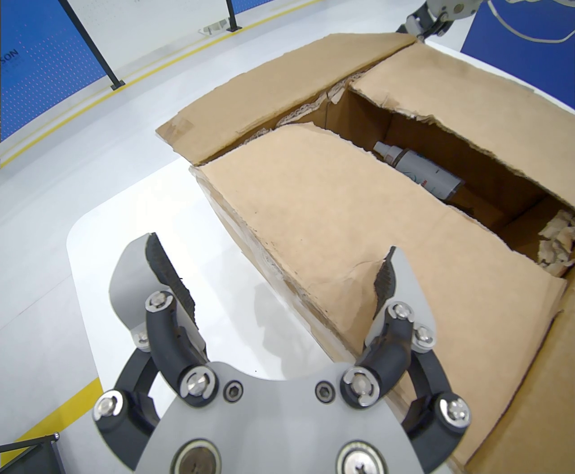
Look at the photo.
Which of these two is further from the camera: point (311, 145), point (101, 35)? Answer: point (101, 35)
Find the white bottle and give the pixel. Answer: (417, 171)
How far away from the viewer does point (447, 322) sit? Answer in millimeters. A rough figure will do. Digits only. Answer: 112
